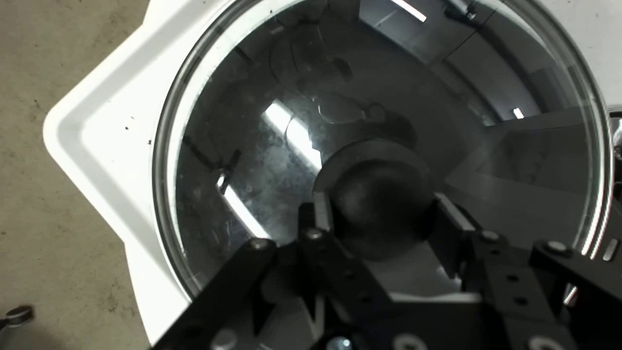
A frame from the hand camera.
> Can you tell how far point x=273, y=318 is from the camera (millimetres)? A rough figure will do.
118 mm
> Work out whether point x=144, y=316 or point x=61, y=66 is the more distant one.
point x=61, y=66
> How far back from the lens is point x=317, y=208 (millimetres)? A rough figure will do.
150 mm
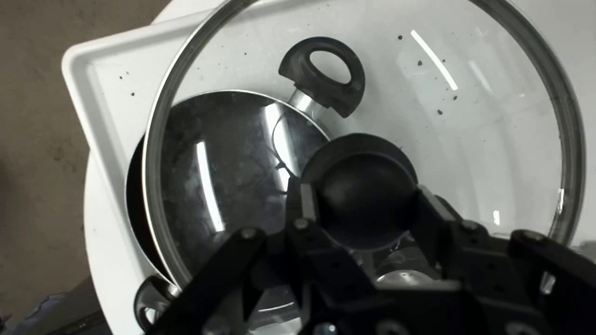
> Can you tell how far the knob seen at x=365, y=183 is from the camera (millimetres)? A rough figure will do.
155 mm
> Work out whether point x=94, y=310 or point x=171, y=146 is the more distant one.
point x=94, y=310
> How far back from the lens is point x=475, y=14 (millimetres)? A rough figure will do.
386 mm
